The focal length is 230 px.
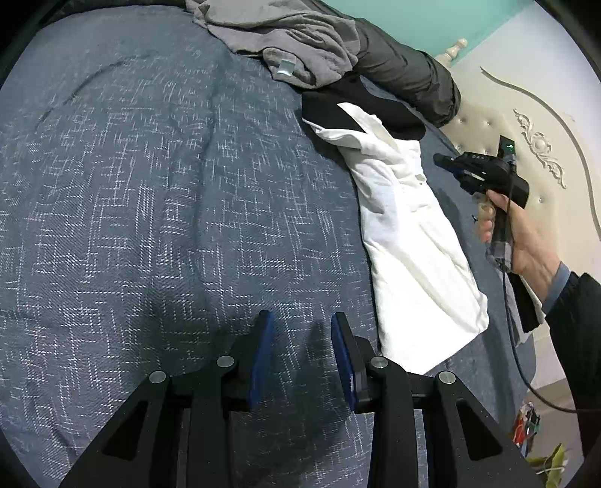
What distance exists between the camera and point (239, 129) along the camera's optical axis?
195 mm

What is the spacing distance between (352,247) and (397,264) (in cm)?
4.8

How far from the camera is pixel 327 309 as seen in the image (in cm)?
17.1

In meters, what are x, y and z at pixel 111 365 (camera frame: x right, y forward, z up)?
(-0.098, 0.083, -0.056)

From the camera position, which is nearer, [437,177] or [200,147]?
[200,147]

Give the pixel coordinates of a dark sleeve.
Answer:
(574, 338)

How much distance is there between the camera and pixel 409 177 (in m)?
0.259

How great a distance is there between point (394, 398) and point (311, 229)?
14.7cm

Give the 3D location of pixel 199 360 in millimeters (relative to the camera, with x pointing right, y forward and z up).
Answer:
(-54, 109, -55)

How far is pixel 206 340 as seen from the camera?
116 mm

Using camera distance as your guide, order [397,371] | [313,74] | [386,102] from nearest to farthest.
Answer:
[397,371], [313,74], [386,102]

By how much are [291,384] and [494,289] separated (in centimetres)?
49.5

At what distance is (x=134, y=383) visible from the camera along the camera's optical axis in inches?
3.34

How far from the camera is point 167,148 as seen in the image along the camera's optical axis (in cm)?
14.6

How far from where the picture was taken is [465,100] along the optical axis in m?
0.634

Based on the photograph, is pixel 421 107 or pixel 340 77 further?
pixel 421 107

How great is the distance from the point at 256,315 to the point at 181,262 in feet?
0.185

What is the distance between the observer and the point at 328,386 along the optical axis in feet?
0.491
